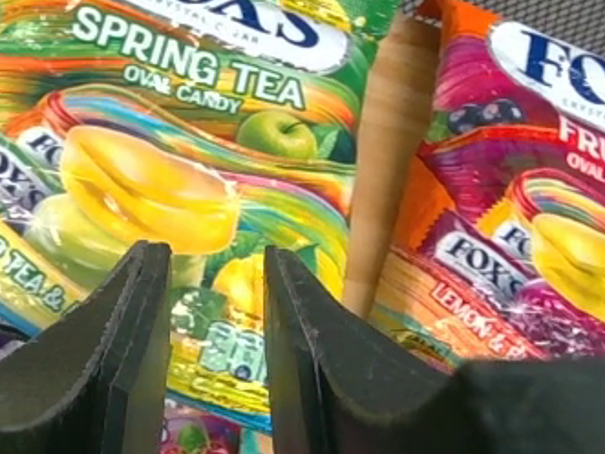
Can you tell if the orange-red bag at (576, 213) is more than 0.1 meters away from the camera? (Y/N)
Y
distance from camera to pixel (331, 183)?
0.211 meters
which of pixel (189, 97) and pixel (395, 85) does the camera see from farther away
pixel (395, 85)
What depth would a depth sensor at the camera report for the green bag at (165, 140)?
0.196 meters
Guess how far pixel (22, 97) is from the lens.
0.181 meters
